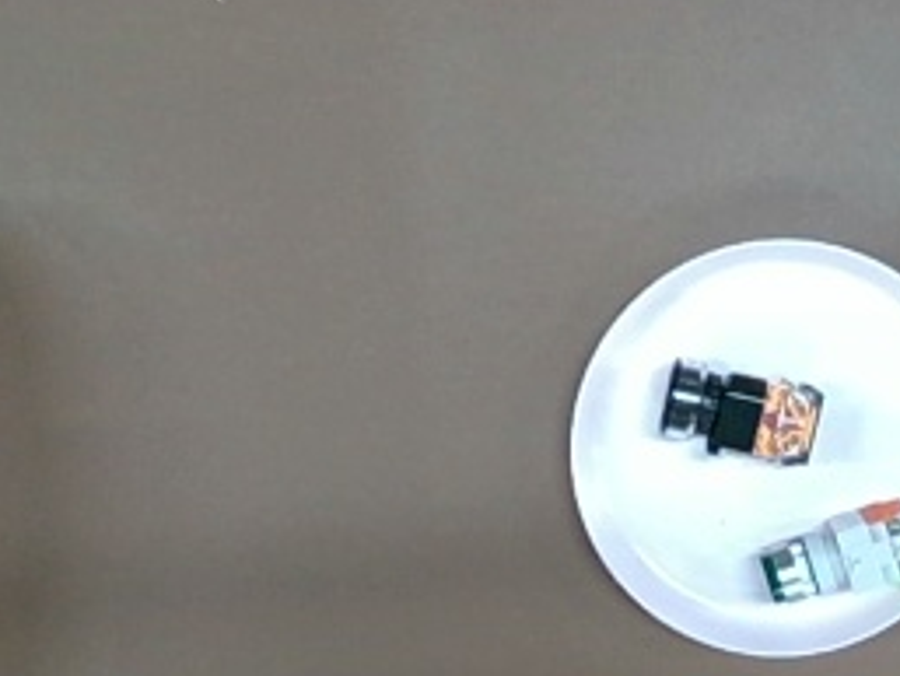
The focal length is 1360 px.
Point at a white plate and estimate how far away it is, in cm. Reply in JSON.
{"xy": [677, 520], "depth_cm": 61.6}
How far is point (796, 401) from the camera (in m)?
0.588
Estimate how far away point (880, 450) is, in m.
0.606
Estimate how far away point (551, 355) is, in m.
0.614
